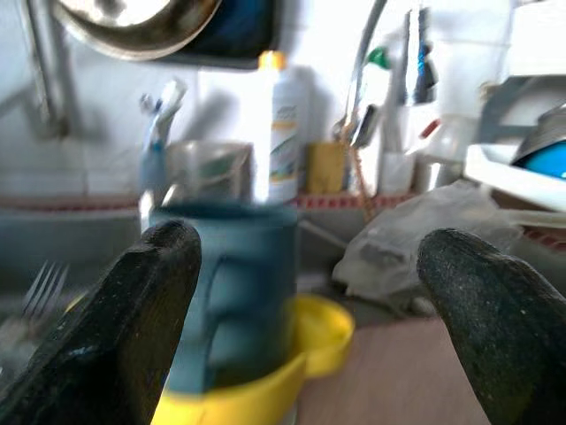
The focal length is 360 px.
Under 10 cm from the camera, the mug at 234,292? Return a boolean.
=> false
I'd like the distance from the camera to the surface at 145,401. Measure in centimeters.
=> Seen from the camera, the surface at 145,401 lies at a depth of 6.7 cm.
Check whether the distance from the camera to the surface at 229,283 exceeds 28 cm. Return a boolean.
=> false
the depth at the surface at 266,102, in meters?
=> The estimated depth of the surface at 266,102 from the camera is 0.517 m.
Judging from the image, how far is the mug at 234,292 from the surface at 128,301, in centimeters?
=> The mug at 234,292 and the surface at 128,301 sit about 9.7 cm from each other.
